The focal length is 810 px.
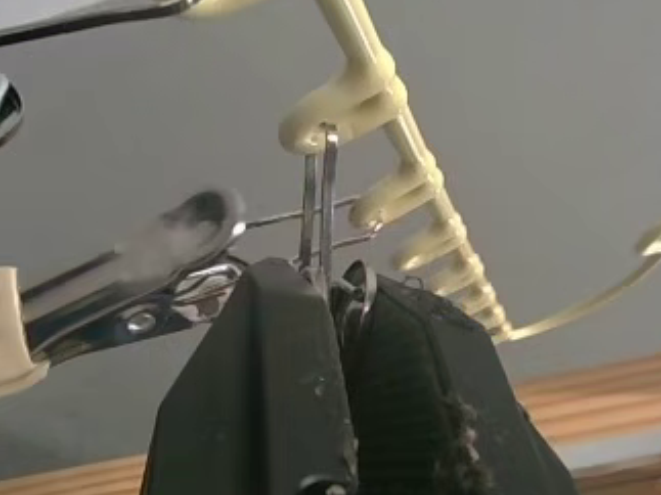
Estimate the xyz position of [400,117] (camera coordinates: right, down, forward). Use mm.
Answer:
(13, -25, 161)

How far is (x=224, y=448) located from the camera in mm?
66

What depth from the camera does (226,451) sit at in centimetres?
6.6

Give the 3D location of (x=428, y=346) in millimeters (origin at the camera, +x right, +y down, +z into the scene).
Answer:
(9, 9, 78)

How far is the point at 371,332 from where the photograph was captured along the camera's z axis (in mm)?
87

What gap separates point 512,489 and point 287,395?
0.063 feet

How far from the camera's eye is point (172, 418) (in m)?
0.073

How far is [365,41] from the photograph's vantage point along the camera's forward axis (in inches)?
5.29

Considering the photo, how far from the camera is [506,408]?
74 millimetres

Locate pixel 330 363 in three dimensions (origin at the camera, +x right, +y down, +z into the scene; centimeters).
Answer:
(0.0, 1.0, 7.3)

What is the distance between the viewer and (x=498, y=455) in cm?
6.7

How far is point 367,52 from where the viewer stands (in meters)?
0.135

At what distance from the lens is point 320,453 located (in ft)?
0.211
